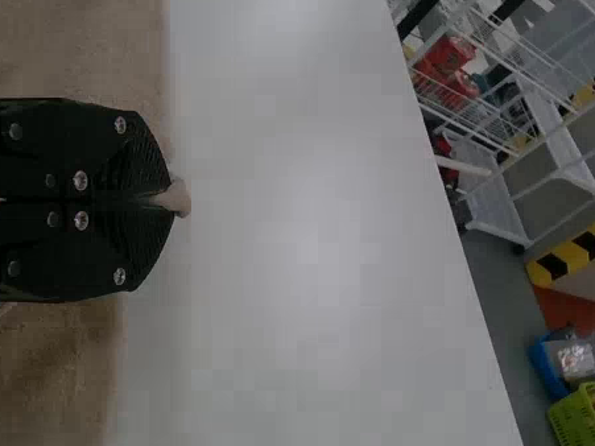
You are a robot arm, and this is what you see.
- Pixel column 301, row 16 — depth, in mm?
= 614
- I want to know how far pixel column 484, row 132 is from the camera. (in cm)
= 185.2
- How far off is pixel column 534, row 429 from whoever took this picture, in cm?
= 172.5
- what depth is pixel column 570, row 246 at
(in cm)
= 209.9
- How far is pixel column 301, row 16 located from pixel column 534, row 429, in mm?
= 1669
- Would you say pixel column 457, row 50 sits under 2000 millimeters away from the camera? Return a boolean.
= true
